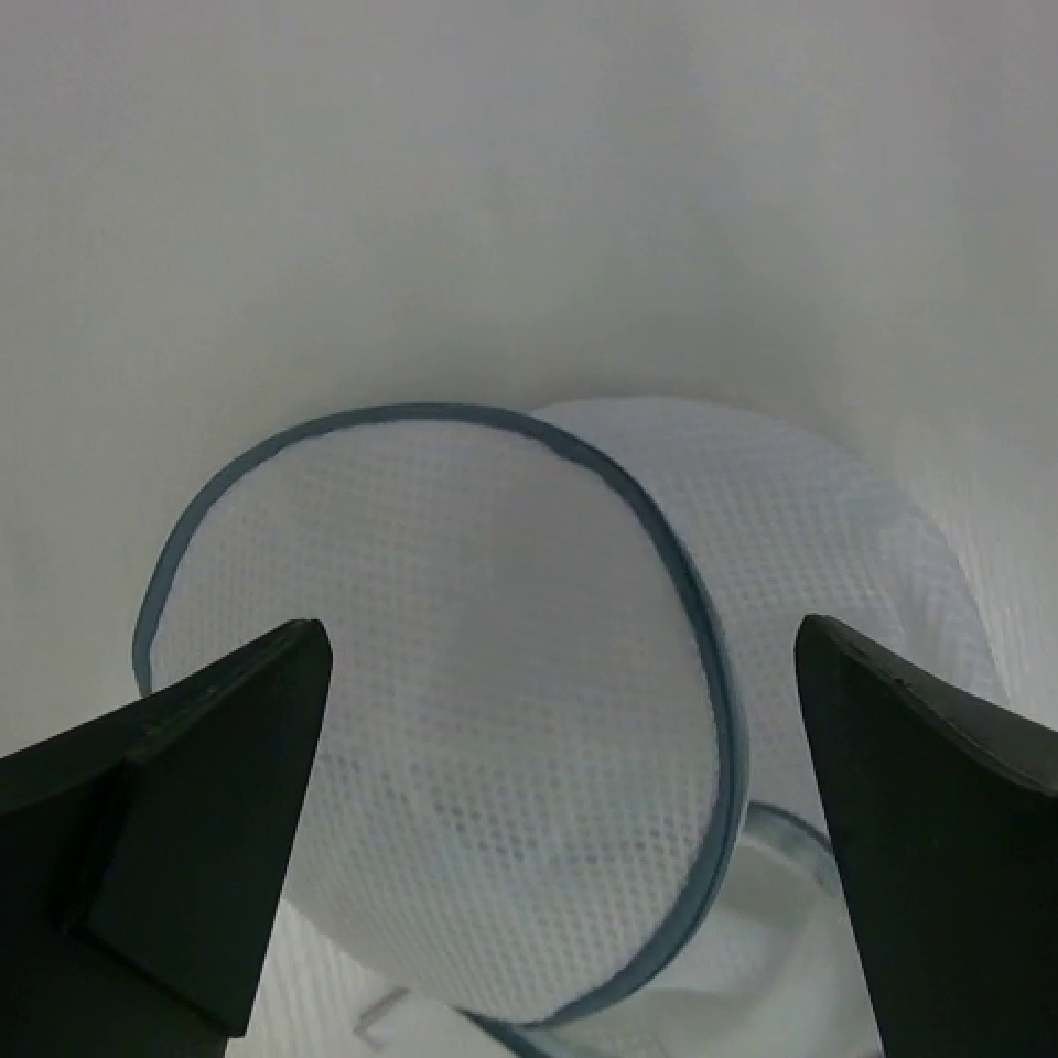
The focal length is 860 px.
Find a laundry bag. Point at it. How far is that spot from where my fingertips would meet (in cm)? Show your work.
Where the fingertips would meet: at (558, 641), depth ≈ 14.9 cm
Laundry bag: at (565, 827), depth ≈ 19.0 cm
Forward = object depth − fingertip depth = 19.0 − 14.9 = 4.1 cm
Right of the fingertips ≈ 0.2 cm
Down from the fingertips ≈ 4.7 cm
Distance = √(forward² + right² + down²) = √(4.1² + 0.2² + 4.7²) = 6.2 cm
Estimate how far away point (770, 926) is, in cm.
24.0
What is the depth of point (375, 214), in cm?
24.1
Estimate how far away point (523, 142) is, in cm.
23.8
